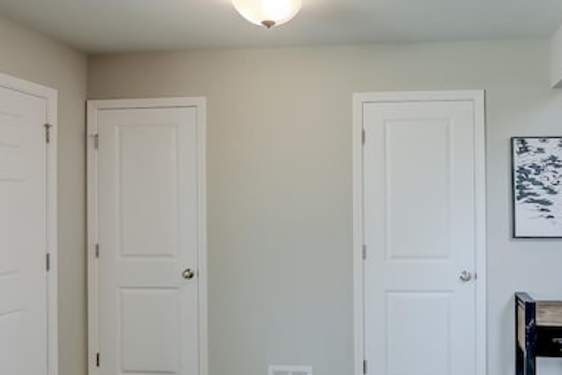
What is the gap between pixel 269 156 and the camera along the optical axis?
12.6 ft

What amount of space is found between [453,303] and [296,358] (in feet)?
3.51

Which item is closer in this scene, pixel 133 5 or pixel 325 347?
pixel 133 5

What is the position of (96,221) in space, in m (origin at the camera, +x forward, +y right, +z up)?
(4.06, -1.22, -0.23)

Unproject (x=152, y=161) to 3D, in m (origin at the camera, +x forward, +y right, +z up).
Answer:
(3.99, -0.84, 0.17)

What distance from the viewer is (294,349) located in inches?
149

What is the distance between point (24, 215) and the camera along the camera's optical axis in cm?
349

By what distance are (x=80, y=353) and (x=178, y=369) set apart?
0.65 m

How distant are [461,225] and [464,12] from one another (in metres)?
1.29

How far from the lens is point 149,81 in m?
4.03

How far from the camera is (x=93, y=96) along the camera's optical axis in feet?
13.5

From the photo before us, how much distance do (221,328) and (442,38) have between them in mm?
2324

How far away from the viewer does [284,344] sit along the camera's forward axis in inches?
149

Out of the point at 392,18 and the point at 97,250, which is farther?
the point at 97,250

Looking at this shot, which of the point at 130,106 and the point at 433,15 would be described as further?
the point at 130,106

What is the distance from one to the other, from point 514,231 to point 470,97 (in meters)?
0.88

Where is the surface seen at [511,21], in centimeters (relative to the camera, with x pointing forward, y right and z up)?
(320, 129, 93)

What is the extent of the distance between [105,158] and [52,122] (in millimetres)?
440

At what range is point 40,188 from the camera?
11.9 feet

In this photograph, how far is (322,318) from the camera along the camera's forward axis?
3.75 meters

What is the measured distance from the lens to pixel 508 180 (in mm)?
3543
